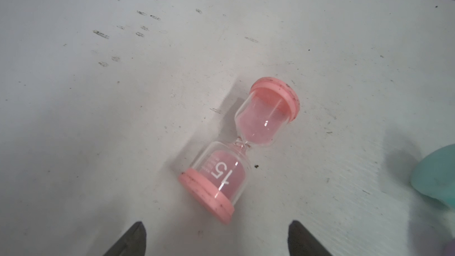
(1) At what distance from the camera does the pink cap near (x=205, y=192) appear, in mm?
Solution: 118 millimetres.
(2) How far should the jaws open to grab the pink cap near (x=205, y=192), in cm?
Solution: 1.3 centimetres.
